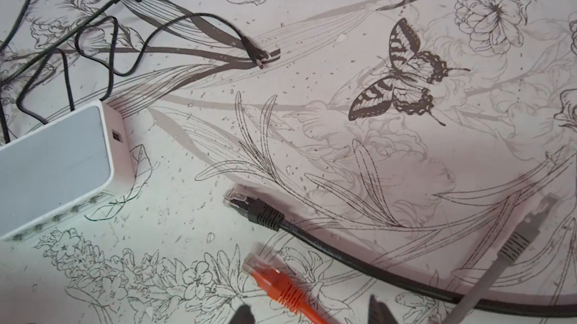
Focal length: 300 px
1. To make the orange plug @ (274, 281) bump the grey plug @ (531, 222) by a sideways shove, should the shove go leftward or rightward, as the camera sees it?
rightward
2. If the image is turned a quarter turn clockwise, does the white switch @ (49, 171) end up higher or lower than the orange plug @ (274, 281)?
higher
3. Looking from the camera, should the label 'the white switch @ (49, 171) is on the left of the black plug @ (255, 209)' be rejected?
no
4. If pixel rows were numbered from the bottom of the photo upward, which of the orange plug @ (274, 281) or the white switch @ (49, 171) would sit on a lower-numbered row?
the orange plug
